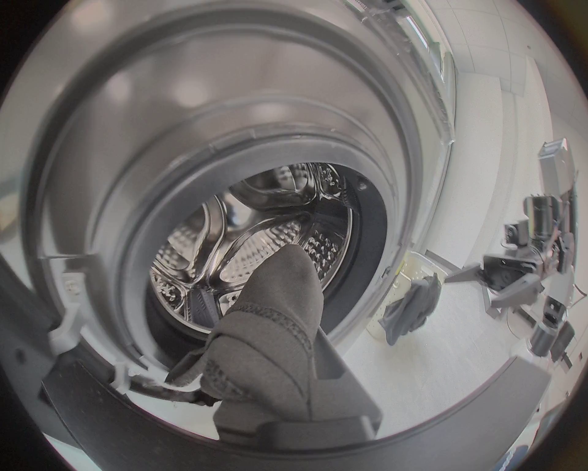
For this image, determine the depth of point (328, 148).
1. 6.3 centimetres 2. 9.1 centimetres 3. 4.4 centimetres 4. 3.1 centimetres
2.
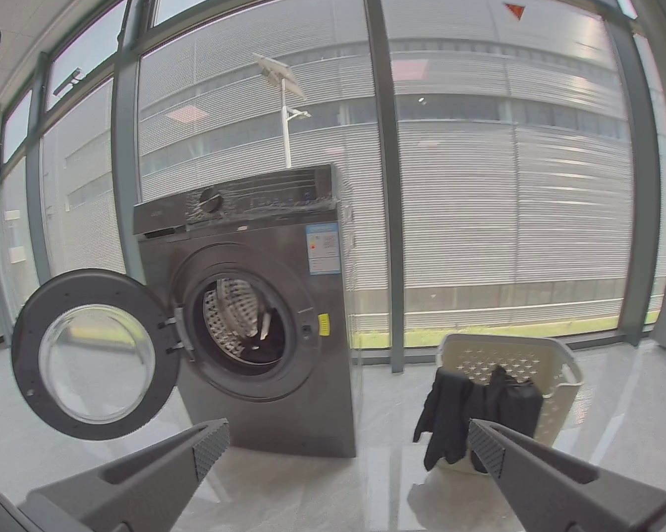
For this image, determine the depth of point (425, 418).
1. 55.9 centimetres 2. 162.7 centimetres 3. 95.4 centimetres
1.
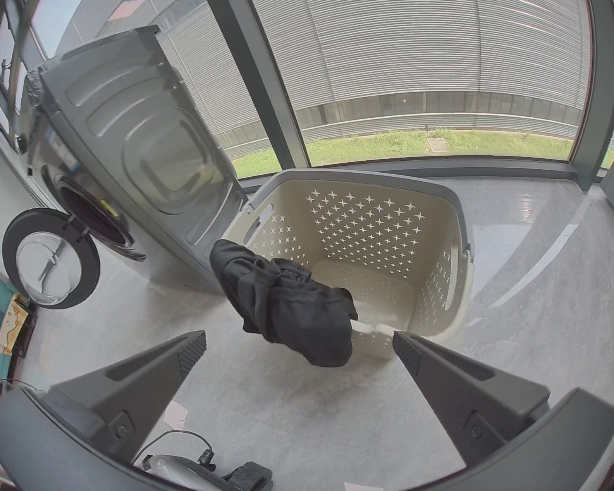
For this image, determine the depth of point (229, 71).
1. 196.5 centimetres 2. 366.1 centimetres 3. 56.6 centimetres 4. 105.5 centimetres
3.
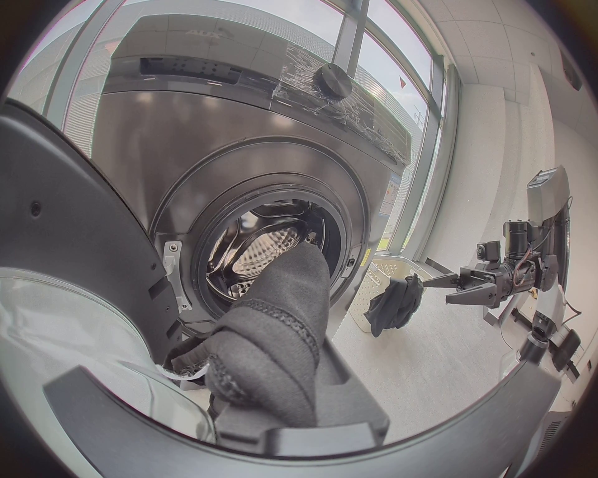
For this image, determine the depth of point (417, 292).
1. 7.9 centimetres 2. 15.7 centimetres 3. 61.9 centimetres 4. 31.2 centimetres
3.
